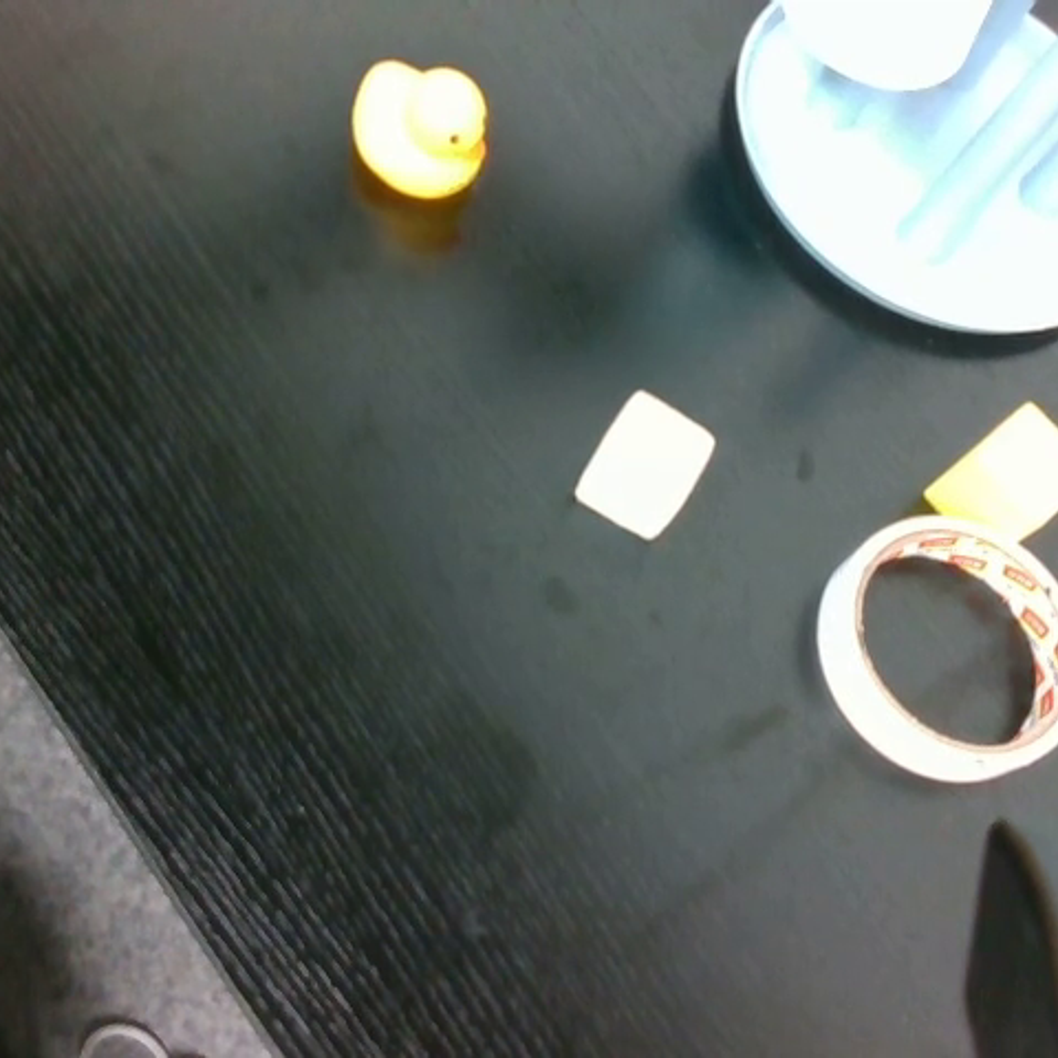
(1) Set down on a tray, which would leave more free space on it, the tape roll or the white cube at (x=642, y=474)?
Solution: The white cube
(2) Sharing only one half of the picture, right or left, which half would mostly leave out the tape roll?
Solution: Left
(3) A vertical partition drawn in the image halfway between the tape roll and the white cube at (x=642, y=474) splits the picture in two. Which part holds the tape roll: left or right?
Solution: Right
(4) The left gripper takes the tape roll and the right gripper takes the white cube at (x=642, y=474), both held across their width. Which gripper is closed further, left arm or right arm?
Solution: Right arm
